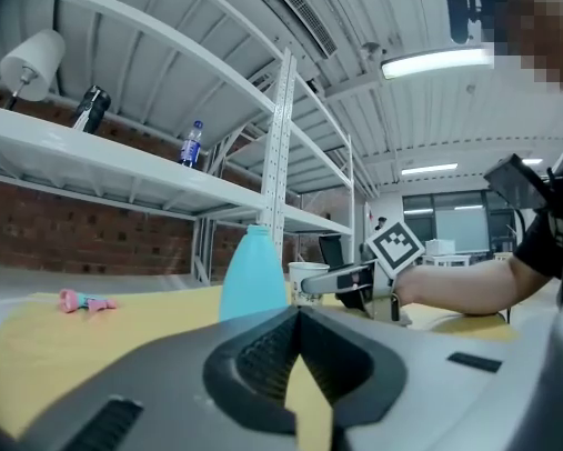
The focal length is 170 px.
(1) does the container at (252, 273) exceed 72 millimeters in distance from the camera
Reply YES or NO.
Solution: YES
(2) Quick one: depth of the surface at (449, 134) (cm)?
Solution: 188.9 centimeters, roughly.
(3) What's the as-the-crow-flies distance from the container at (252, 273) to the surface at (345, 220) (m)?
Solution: approx 2.238 meters
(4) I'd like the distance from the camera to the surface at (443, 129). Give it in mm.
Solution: Somewhere near 1829 millimeters.
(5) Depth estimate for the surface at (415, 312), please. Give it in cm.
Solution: Roughly 23.5 centimeters.
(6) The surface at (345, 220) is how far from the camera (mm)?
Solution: It's about 2203 millimeters away.
